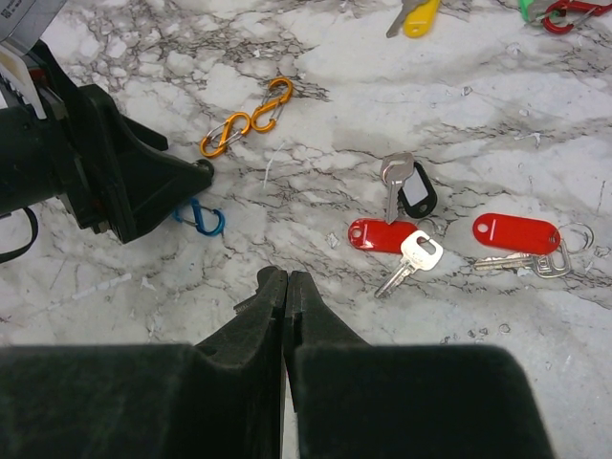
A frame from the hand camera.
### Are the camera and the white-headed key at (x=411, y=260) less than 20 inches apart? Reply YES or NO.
YES

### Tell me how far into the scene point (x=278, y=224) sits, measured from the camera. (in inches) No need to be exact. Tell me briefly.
Measured from the camera, point (x=278, y=224) is 11 inches away.

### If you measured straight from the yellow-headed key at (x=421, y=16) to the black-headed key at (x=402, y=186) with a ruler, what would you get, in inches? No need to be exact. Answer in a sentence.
The straight-line distance between the yellow-headed key at (x=421, y=16) and the black-headed key at (x=402, y=186) is 6 inches.

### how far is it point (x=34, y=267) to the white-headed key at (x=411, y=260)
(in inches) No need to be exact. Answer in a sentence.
The estimated distance from the white-headed key at (x=411, y=260) to point (x=34, y=267) is 13 inches.

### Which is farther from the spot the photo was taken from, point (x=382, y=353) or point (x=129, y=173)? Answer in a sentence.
Of point (x=382, y=353) and point (x=129, y=173), the one farther from the camera is point (x=129, y=173).

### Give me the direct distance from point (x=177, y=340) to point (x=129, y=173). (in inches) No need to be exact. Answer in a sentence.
Measured point to point, point (x=177, y=340) and point (x=129, y=173) are 5 inches apart.

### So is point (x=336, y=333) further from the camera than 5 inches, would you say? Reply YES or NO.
NO

